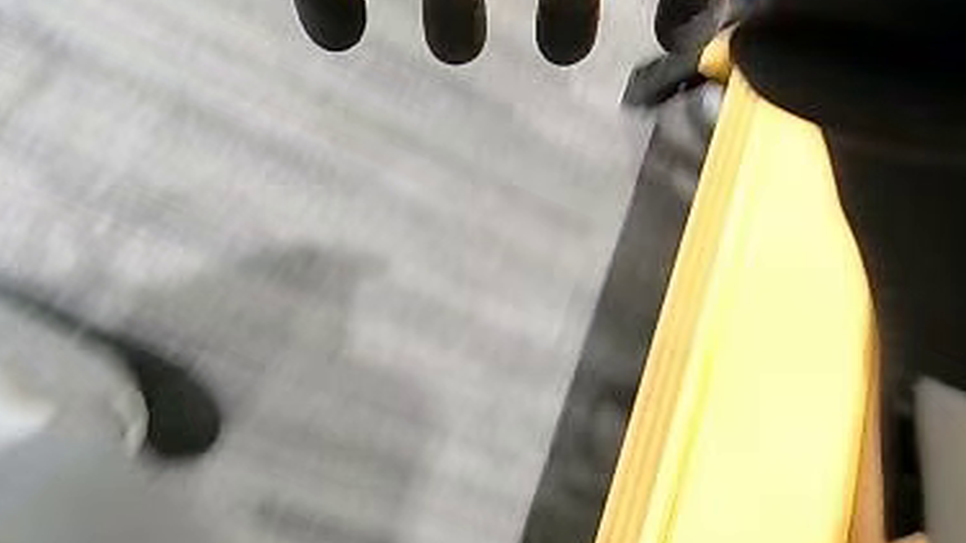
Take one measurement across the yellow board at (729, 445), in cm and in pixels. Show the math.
Actual size: about 16.1 cm
Edge pixels: (631, 417), (854, 481)
Size in pixels = sqrt((854 - 631)^2 + (481 - 417)^2) = 232 px
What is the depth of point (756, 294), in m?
0.533
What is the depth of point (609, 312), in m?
0.705
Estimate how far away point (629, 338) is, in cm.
71.2
